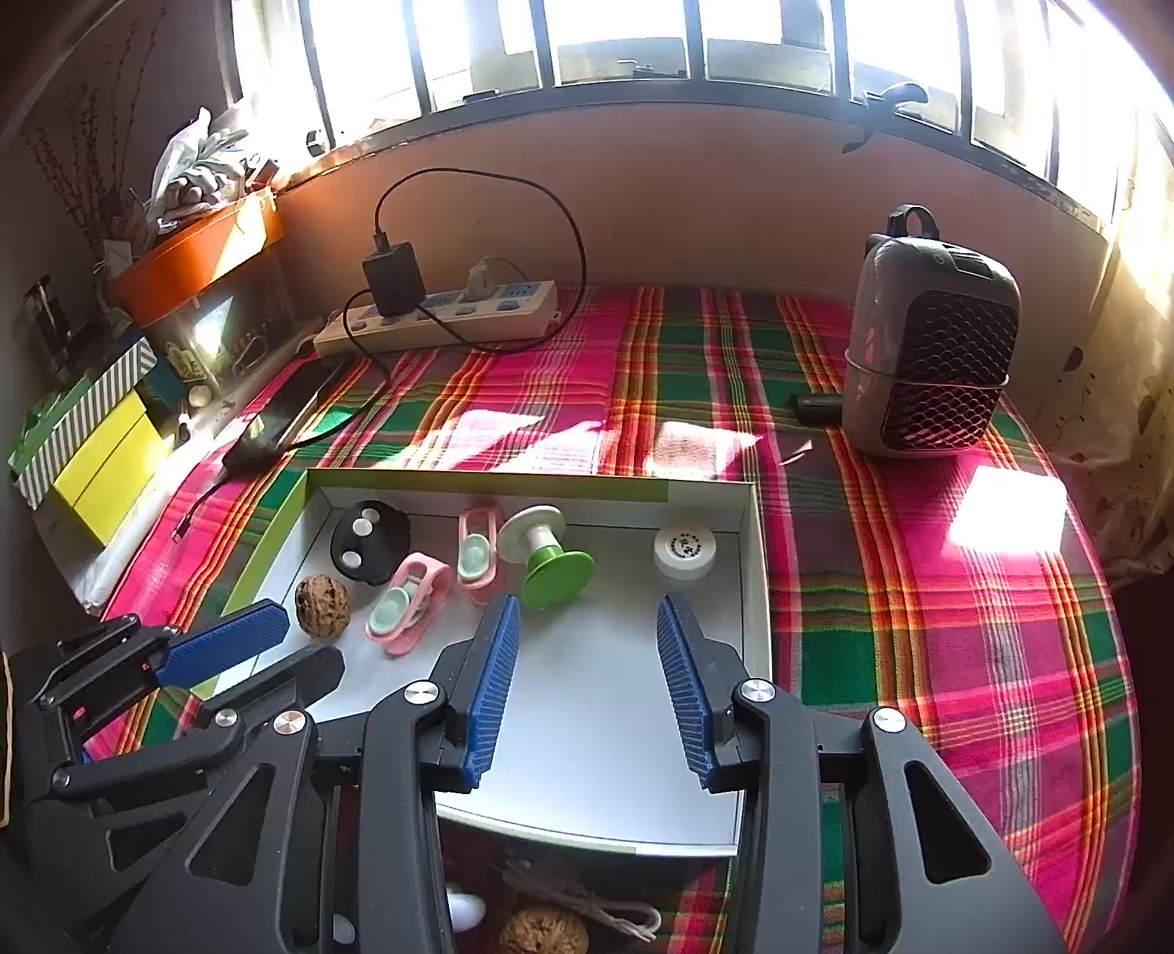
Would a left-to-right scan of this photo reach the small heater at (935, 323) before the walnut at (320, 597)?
no

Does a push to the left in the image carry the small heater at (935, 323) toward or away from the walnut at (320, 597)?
toward

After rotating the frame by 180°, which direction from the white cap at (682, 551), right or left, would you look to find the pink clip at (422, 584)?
right

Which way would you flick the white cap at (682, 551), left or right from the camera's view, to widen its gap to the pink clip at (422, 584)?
right

